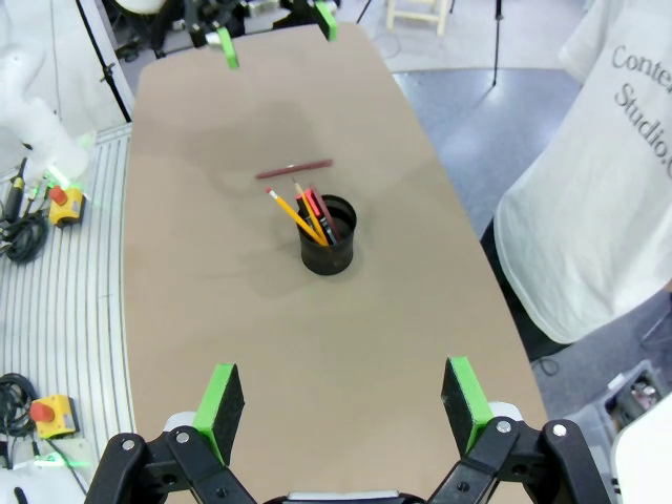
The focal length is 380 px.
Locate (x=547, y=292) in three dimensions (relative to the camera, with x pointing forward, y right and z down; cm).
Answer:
(62.2, 38.3, 5.9)

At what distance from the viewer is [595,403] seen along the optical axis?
3.890 feet

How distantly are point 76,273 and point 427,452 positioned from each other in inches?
31.47

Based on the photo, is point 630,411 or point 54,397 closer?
point 54,397

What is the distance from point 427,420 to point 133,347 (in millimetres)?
456

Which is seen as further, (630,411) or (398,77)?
(398,77)

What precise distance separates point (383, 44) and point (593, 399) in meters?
2.531

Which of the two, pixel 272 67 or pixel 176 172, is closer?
pixel 176 172

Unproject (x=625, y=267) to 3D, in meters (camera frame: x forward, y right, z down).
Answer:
(0.452, 0.427, 0.011)

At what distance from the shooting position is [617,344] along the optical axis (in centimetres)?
145.1

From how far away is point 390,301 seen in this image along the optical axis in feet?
1.865

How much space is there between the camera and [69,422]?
1.812ft

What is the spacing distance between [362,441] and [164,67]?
3.136ft

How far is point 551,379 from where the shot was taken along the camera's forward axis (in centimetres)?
139.6

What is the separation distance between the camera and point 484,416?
0.098m

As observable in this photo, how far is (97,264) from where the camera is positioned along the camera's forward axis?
739mm

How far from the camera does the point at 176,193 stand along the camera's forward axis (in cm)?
65.6
